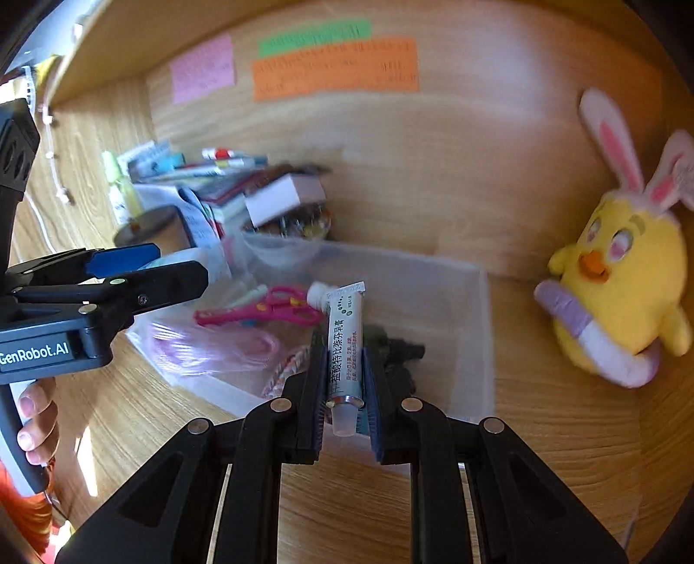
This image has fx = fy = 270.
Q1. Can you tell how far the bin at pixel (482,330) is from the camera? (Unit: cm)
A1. 15.8 cm

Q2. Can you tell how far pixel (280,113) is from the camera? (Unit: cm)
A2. 28.1 cm

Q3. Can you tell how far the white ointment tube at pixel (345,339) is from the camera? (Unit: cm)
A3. 12.3 cm

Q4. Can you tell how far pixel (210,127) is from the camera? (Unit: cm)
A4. 32.4 cm

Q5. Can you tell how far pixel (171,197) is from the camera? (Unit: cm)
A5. 25.2 cm

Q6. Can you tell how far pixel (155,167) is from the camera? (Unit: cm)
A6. 33.5 cm

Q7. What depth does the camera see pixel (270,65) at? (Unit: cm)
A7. 23.9 cm

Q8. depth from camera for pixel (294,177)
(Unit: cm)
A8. 27.2 cm

